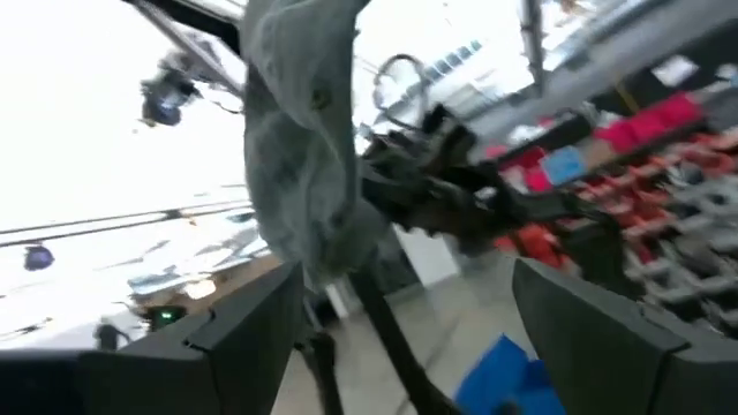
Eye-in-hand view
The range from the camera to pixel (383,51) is 12 ft.
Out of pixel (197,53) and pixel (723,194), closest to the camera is pixel (197,53).
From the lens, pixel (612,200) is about 7 ft away.
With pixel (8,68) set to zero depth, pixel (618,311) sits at -7 ft.
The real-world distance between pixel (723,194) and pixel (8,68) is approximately 12 ft.
